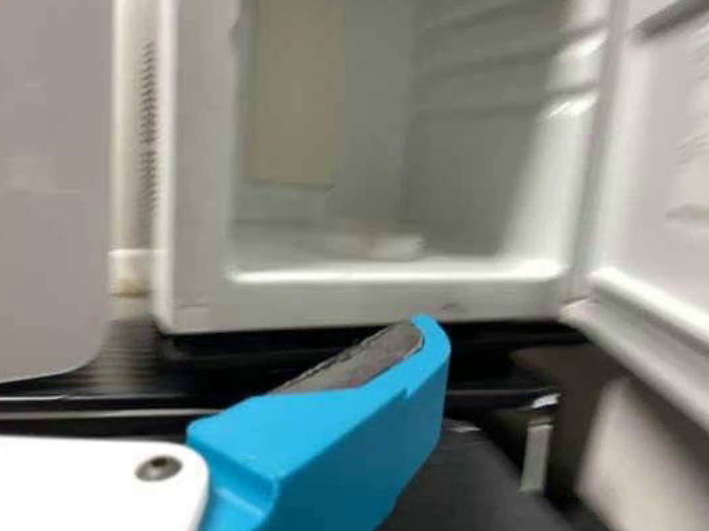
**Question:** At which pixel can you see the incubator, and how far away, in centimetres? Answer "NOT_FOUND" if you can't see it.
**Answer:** (364, 294), 38.8 cm

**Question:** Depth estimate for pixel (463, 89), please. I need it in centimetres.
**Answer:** 55.8 cm

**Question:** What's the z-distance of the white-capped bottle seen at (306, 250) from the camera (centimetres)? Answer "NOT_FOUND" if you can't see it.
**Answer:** NOT_FOUND

